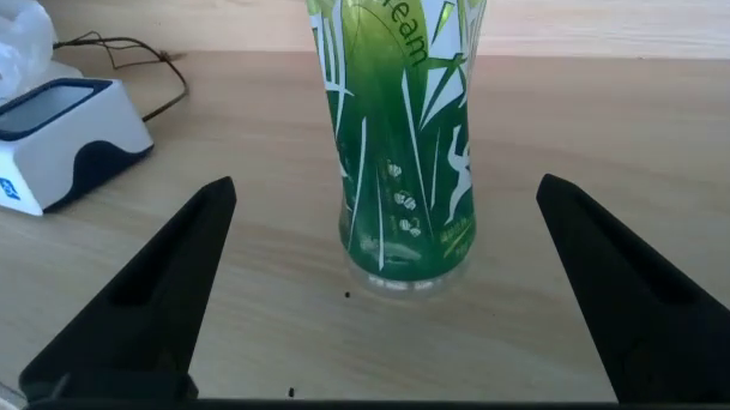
Where along the depth axis is the point at x=120, y=396, counting from the camera, in metres? Just the number.
Answer:
0.058
How far off is the bottle at x=400, y=144 from whoever took this picture, in metres? Just the number.
Answer:
0.146
Compute the norm of the vector from the point at x=120, y=396 to the bottle at x=400, y=144. I need it in metres. Just the number.
Answer:
0.114
how far apart the point at x=524, y=42 and the point at x=327, y=185
I need it in metres. Just the number.
Answer:
0.313
Is the point at x=362, y=8 nearer to the camera than the point at x=397, y=318, or the other way round?
Answer:
point at x=362, y=8
closest to cam between the point at x=423, y=261 and the point at x=327, y=185?
Answer:
point at x=423, y=261
Could you check which is nearer to the camera, the point at x=452, y=181 or the point at x=524, y=42?
Answer:
point at x=452, y=181
